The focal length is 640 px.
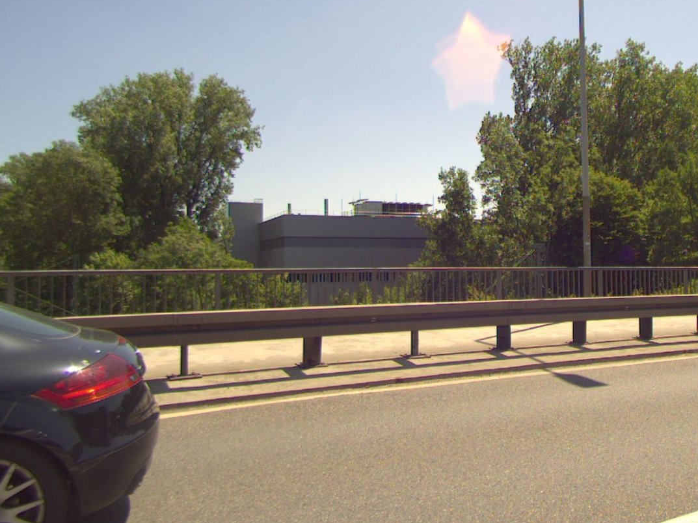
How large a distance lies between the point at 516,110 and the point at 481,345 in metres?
66.8

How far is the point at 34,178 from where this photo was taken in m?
83.3

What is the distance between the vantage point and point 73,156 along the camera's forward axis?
75993 millimetres

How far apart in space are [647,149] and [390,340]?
199ft

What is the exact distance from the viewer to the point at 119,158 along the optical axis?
8496 cm

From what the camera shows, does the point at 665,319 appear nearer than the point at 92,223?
Yes

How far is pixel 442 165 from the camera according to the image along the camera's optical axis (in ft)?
147

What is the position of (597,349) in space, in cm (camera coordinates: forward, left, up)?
(814, -329, -113)

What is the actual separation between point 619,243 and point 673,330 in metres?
38.3

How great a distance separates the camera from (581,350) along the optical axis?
26.4 feet

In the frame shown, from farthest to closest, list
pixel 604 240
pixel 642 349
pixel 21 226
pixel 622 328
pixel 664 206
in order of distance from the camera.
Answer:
pixel 21 226
pixel 604 240
pixel 664 206
pixel 622 328
pixel 642 349

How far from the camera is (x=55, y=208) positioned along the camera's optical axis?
82951 millimetres

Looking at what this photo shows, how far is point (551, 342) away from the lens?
855 centimetres

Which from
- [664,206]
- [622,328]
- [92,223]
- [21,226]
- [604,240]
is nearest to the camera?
[622,328]

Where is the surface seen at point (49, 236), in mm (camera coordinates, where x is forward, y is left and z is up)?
(82784, 35115, 2950)

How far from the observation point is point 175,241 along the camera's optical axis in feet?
181

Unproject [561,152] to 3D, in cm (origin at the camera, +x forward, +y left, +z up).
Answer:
(4422, -1528, 754)

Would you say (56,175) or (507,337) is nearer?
(507,337)

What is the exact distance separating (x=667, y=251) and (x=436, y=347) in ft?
133

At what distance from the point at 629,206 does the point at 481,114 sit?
2596 cm

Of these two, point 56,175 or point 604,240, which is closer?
point 604,240

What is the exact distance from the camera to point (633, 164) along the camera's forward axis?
65.7m

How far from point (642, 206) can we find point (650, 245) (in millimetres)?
5797
